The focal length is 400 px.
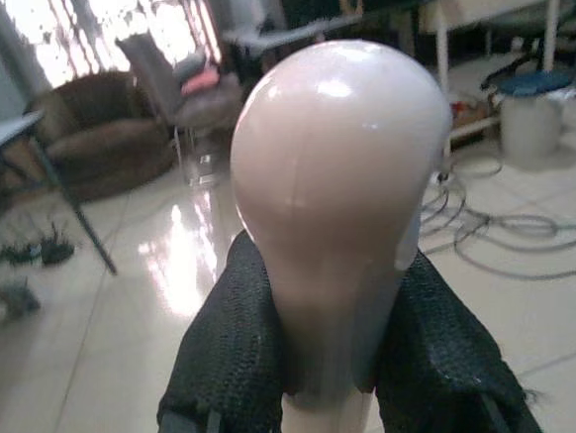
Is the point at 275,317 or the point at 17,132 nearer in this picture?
the point at 275,317

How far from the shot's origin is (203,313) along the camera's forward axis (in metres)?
0.074

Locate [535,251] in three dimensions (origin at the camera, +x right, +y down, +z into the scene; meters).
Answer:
(0.666, 0.093, 1.079)

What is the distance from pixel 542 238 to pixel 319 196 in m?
1.257

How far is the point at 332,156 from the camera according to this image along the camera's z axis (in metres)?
0.068

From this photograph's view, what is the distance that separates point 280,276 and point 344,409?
37 mm

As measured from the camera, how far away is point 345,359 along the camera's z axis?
68 millimetres

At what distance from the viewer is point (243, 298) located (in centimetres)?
6.6

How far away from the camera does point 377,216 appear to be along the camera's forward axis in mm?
72

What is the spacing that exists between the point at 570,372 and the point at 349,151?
981 mm

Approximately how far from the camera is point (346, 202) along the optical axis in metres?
0.070

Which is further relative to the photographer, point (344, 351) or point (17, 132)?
point (17, 132)

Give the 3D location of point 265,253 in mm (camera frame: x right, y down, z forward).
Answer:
(-4, 6, 65)

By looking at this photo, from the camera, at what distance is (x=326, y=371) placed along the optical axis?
0.229 ft

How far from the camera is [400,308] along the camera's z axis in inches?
2.79

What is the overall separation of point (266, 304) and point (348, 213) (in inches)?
0.83

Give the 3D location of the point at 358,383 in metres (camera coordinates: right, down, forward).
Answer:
(0.013, 0.031, 0.075)

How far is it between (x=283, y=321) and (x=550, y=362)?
3.214 feet

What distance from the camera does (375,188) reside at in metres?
0.070

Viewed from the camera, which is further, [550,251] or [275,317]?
[550,251]

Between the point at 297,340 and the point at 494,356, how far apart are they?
0.035m
